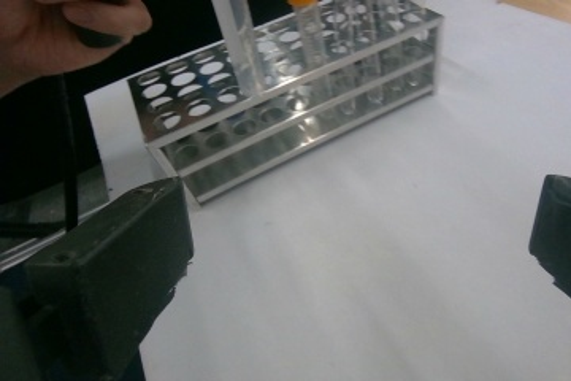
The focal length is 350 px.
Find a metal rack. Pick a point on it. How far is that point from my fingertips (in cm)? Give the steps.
Where the fingertips would meet: pixel (362, 217), depth ~ 11.2 cm
Metal rack: pixel (221, 134), depth ~ 26.5 cm
Ahead = object depth - fingertip depth = 26.5 - 11.2 = 15.3 cm
Right of the fingertips ~ -9.7 cm
Down from the fingertips ~ -5.3 cm
Distance = sqrt(ahead**2 + right**2 + down**2) = sqrt(15.3**2 + (-9.7)**2 + (-5.3)**2) = 18.9 cm
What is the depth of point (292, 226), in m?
0.251
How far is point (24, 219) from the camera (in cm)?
128.5
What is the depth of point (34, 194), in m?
1.322
